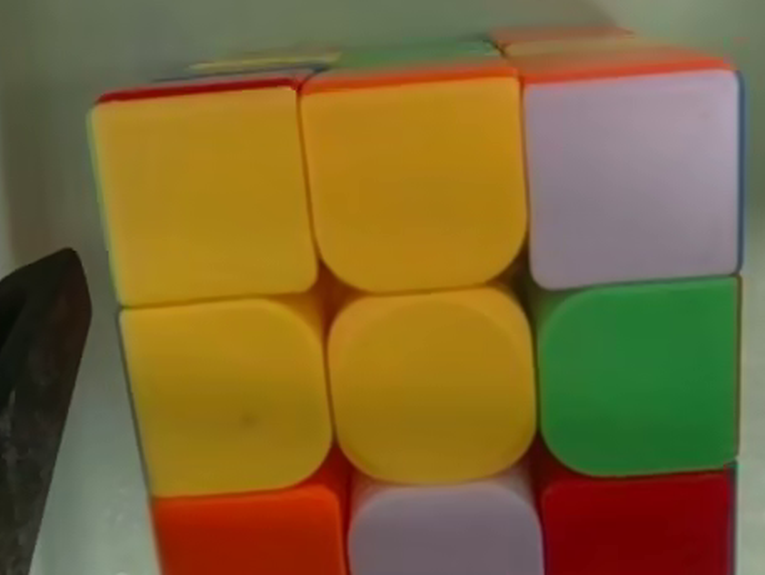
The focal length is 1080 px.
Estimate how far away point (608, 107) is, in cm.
9.1
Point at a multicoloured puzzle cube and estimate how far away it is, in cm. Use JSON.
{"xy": [428, 223], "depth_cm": 9.4}
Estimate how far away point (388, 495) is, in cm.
10.2
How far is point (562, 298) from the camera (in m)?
0.097
